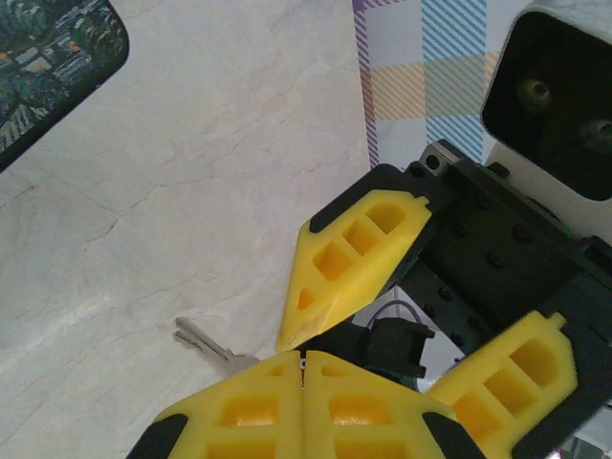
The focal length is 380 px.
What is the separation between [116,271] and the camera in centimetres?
26.0

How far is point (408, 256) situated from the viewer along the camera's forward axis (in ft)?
0.47

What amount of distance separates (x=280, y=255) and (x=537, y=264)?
0.33 metres

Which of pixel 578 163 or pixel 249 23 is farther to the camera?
pixel 249 23

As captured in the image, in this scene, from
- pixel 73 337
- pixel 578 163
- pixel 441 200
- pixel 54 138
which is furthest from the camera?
pixel 73 337

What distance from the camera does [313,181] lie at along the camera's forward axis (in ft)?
1.57

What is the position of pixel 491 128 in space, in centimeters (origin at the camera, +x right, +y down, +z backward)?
(5.7, -3.0, -11.0)

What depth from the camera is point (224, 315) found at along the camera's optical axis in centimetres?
36.0

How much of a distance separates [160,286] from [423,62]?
1.701 ft

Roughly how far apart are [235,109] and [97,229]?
0.546ft

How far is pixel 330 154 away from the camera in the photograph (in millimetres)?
508

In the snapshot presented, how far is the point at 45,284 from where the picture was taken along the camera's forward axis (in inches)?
8.73

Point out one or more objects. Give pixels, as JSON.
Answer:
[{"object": "key", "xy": [206, 342]}]

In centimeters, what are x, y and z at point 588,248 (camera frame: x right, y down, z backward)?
(9.3, 0.6, -12.0)

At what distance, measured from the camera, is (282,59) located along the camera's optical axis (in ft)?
1.30

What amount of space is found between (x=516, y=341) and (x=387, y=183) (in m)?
0.06

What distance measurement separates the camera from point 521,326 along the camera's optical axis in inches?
4.02

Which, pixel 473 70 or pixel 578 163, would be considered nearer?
pixel 578 163
